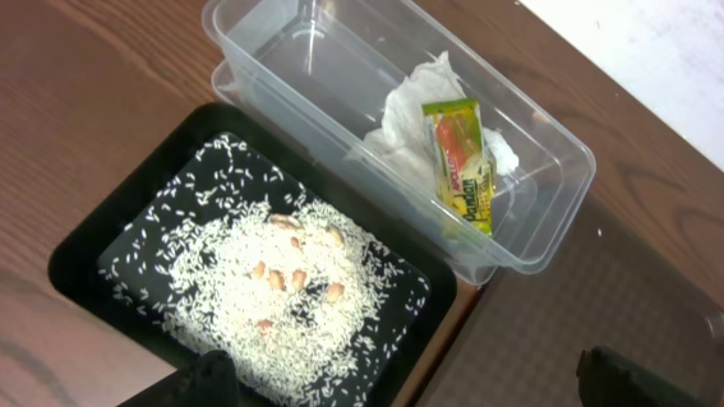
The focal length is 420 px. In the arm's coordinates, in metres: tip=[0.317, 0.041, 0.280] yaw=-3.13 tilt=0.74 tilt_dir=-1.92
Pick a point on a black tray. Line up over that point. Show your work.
Black tray: at (100, 240)
Where the gripper would land: (303, 330)
Gap right in the picture ≈ -0.164 m
Gap up in the picture ≈ 0.070 m
Picture right, in the arm's axes = (cos(yaw), sin(yaw)) = (cos(-3.13), sin(-3.13)) = (-1.000, -0.012)
Picture up, in the arm's axes = (-sin(yaw), cos(yaw)) = (0.012, -1.000)
Move = gap right * picture right + gap up * picture up = -0.164 * (-1.000, -0.012) + 0.070 * (0.012, -1.000) = (0.165, -0.068) m
New position = tip + move = (0.317, 0.041) + (0.165, -0.068) = (0.482, -0.027) m
Length of the move = sqrt(0.165^2 + (-0.068)^2) = 0.178 m
Lined up before the move (within 0.02 m)? 0.178 >= 0.02, so no
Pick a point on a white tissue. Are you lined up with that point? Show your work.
White tissue: at (397, 142)
Where the gripper would land: (303, 330)
Gap right in the picture ≈ 0.078 m
Gap up in the picture ≈ 0.179 m
Picture right, in the arm's axes = (cos(yaw), sin(yaw)) = (cos(-3.13), sin(-3.13)) = (-1.000, -0.012)
Picture up, in the arm's axes = (-sin(yaw), cos(yaw)) = (0.012, -1.000)
Move = gap right * picture right + gap up * picture up = 0.078 * (-1.000, -0.012) + 0.179 * (0.012, -1.000) = (-0.076, -0.180) m
New position = tip + move = (0.317, 0.041) + (-0.076, -0.180) = (0.241, -0.139) m
Length of the move = sqrt((-0.076)^2 + (-0.180)^2) = 0.195 m
Lined up (within 0.02 m)? 0.195 >= 0.02, so no
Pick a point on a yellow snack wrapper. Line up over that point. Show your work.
Yellow snack wrapper: at (466, 165)
Where the gripper would land: (303, 330)
Gap right in the picture ≈ 0.140 m
Gap up in the picture ≈ 0.154 m
Picture right, in the arm's axes = (cos(yaw), sin(yaw)) = (cos(-3.13), sin(-3.13)) = (-1.000, -0.012)
Picture up, in the arm's axes = (-sin(yaw), cos(yaw)) = (0.012, -1.000)
Move = gap right * picture right + gap up * picture up = 0.140 * (-1.000, -0.012) + 0.154 * (0.012, -1.000) = (-0.138, -0.156) m
New position = tip + move = (0.317, 0.041) + (-0.138, -0.156) = (0.179, -0.115) m
Length of the move = sqrt((-0.138)^2 + (-0.156)^2) = 0.208 m
Lined up before the move (within 0.02 m)? 0.208 >= 0.02, so no
